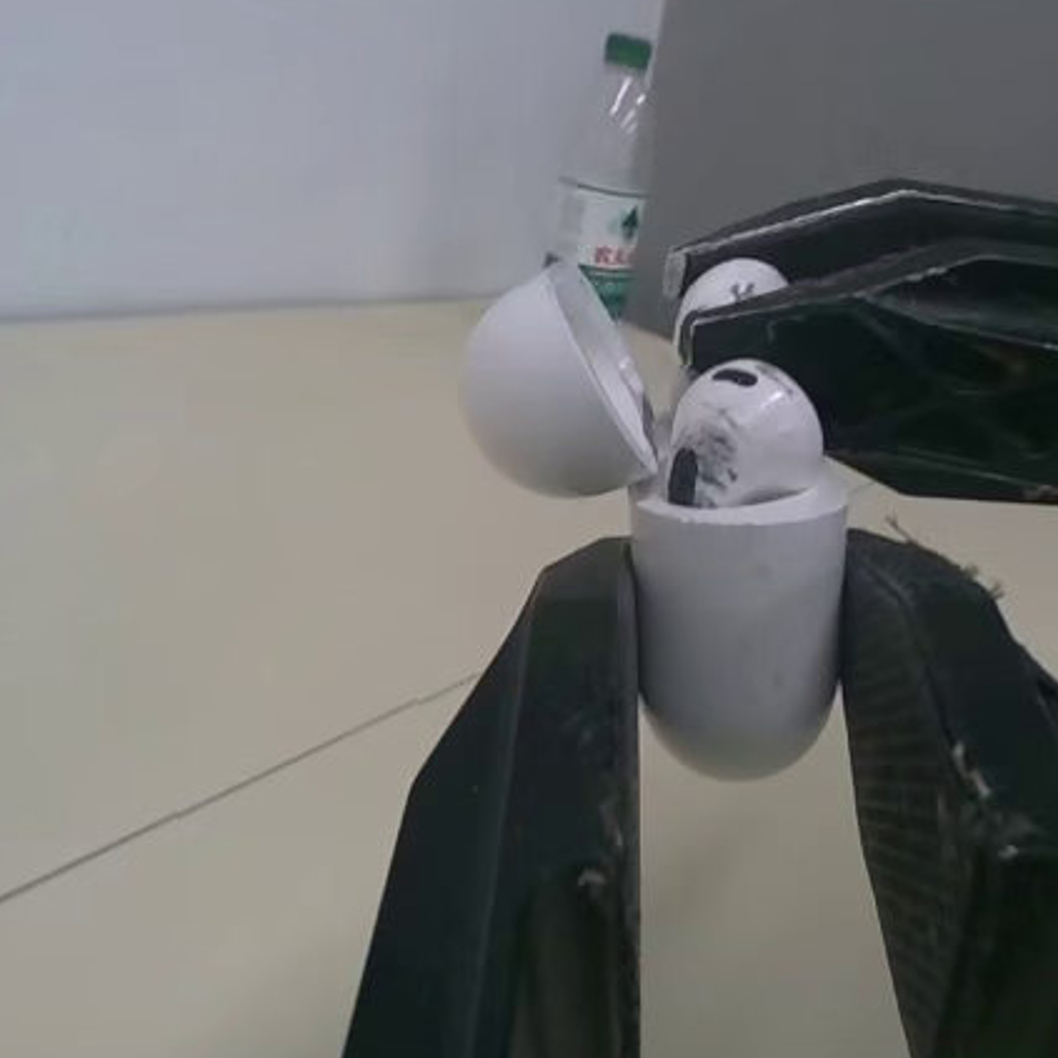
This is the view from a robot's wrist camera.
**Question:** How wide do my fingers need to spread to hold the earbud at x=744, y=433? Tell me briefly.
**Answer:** 1.3 cm wide.

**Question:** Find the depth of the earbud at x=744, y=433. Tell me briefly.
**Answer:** 8.3 cm.

